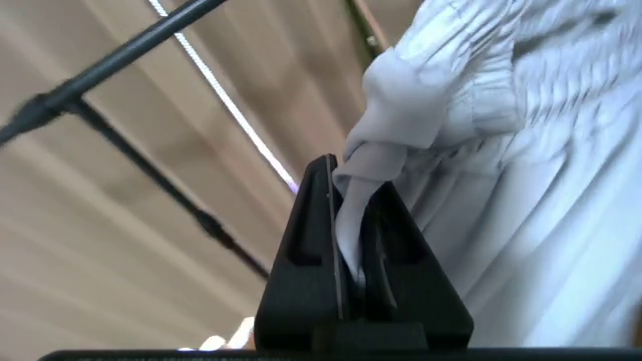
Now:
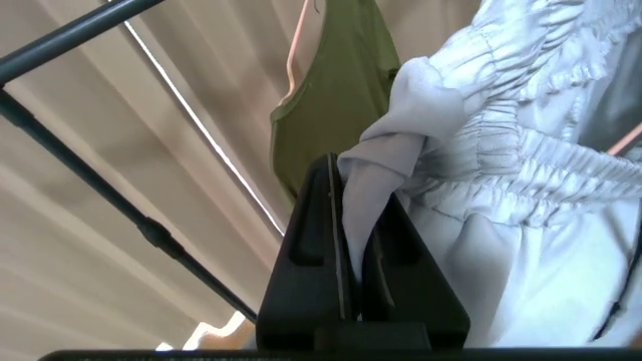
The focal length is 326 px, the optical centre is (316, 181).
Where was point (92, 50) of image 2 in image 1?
[146, 59]
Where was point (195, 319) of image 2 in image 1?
[241, 313]
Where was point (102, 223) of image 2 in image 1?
[157, 219]
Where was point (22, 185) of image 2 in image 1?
[90, 186]
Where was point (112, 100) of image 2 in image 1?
[164, 105]
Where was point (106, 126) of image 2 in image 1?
[159, 129]
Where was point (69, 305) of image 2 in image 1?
[131, 295]
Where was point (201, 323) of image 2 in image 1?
[247, 313]
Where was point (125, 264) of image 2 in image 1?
[178, 257]
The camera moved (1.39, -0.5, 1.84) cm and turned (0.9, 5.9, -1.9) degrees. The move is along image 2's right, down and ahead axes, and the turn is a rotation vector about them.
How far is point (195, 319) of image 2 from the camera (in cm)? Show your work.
Same point in image 1: (241, 313)
Lens distortion: small
Corrected for the turn = (241, 313) rotated by (-0.9, -5.9, 1.9) degrees = (199, 320)
Shift in x = 199 - 195 = 4 px, too small to triangulate
Depth by eye ≈ 120.7 cm
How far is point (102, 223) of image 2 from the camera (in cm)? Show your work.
Same point in image 1: (157, 219)
Lens distortion: small
Corrected for the turn = (157, 219) rotated by (-0.9, -5.9, 1.9) degrees = (111, 220)
Shift in x = 111 - 102 = 9 px, too small to triangulate
Depth by eye ≈ 79.5 cm
